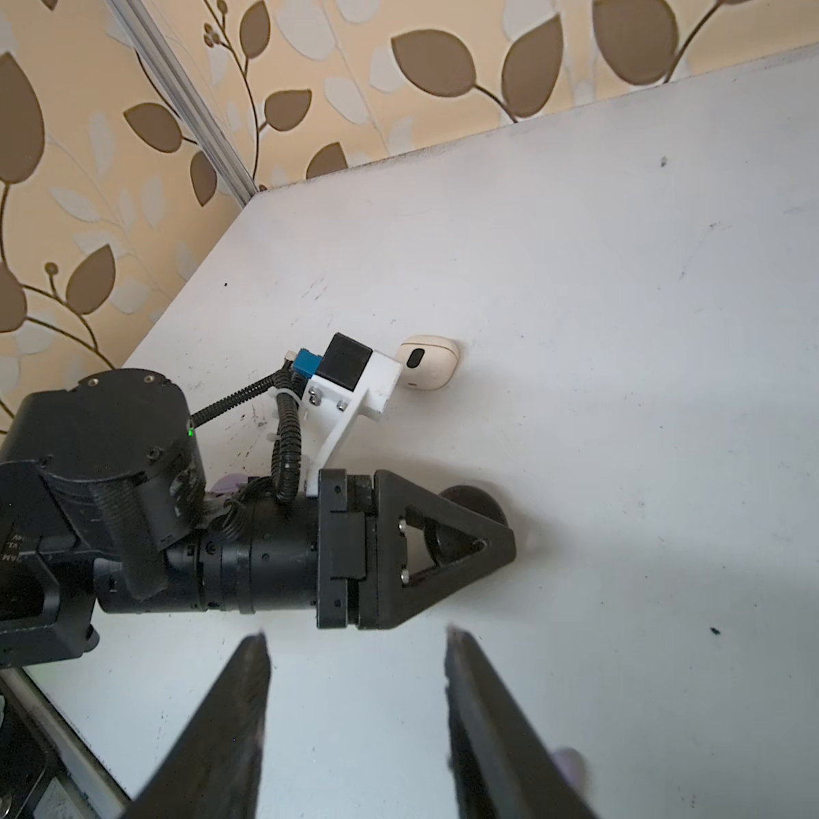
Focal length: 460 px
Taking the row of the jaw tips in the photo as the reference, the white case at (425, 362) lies above it.
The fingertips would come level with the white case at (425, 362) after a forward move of 276 mm.
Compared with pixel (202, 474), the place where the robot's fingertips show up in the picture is lower.
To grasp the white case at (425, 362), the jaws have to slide right.
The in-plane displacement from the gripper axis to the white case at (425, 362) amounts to 60 mm to the right and 54 mm down.
